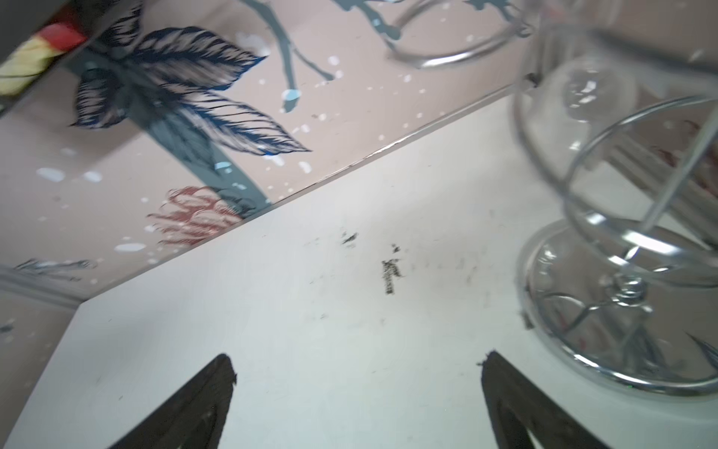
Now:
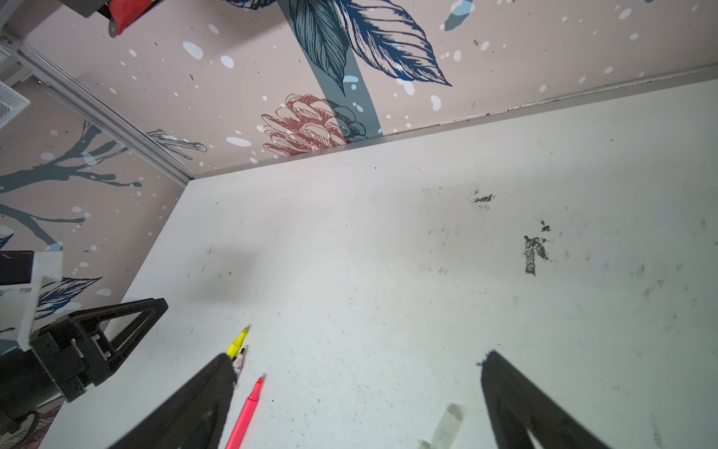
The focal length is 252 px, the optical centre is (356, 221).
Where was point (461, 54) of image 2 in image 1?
[307, 126]
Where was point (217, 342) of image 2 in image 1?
out of view
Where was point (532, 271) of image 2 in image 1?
[391, 290]
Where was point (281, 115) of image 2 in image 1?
[167, 211]
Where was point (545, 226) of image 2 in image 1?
[396, 247]
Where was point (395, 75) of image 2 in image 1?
[261, 153]
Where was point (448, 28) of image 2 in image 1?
[287, 110]
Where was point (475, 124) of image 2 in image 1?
[341, 176]
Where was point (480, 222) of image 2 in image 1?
[350, 259]
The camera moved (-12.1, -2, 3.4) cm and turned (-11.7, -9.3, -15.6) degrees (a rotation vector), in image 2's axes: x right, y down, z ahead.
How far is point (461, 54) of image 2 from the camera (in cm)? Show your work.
In image 1: (307, 126)
Lens distortion: small, but non-square pixels can throw off triangulation
Estimated depth: about 39.1 cm
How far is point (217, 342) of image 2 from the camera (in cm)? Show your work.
In image 1: out of view, so can't triangulate
Estimated depth: about 42.2 cm
